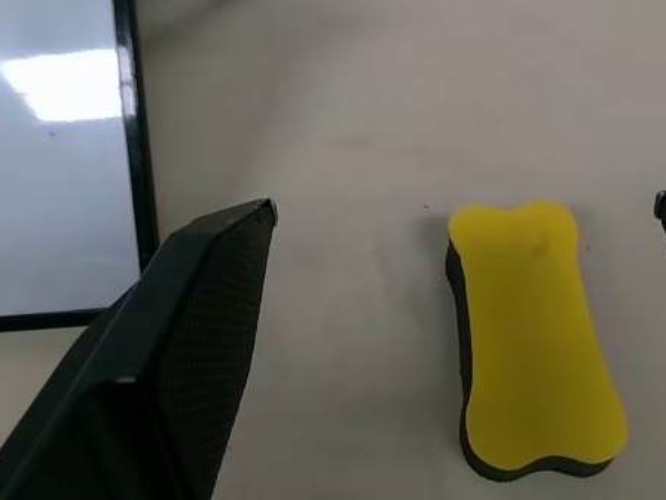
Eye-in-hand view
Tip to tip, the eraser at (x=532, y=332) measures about 7.4 centimeters.
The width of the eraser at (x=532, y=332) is 3.9 centimeters.
